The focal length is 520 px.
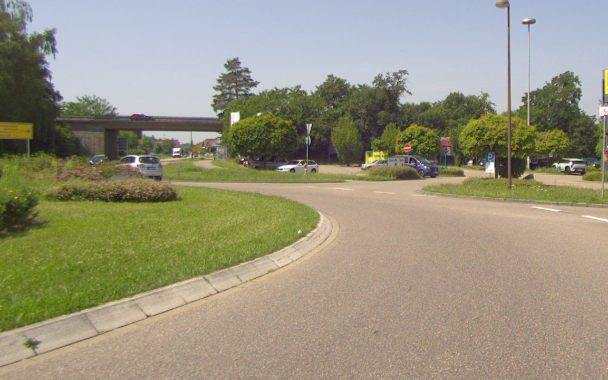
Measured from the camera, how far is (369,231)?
9.96 m

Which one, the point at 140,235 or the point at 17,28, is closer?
the point at 140,235

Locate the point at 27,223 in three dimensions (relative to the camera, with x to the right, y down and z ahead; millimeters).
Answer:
(-4420, 491, 9135)

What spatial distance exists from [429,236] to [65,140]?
8351 cm

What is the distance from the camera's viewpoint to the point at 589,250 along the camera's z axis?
7730 mm

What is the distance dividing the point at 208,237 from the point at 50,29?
79.0m

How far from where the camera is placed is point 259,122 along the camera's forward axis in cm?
4829

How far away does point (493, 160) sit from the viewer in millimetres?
31992

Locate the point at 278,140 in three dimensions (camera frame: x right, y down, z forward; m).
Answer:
(-2.21, -4.46, 48.68)

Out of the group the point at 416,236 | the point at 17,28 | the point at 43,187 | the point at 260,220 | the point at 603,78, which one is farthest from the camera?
the point at 17,28

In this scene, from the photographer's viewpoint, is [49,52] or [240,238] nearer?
[240,238]

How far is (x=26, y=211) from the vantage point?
34.1 ft

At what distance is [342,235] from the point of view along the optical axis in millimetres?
9541

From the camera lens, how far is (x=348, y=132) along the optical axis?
7368cm

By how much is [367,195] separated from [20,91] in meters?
62.6

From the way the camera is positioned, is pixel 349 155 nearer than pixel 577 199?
No

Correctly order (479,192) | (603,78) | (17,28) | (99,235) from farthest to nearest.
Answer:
1. (17,28)
2. (603,78)
3. (479,192)
4. (99,235)

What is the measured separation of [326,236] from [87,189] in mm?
6885

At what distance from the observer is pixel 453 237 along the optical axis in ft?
29.4

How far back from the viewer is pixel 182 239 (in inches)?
332

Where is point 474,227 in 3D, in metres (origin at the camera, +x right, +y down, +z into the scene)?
(3.48, 0.74, 10.31)

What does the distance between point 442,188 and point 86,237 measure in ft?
55.6

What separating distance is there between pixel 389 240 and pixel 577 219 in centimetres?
593
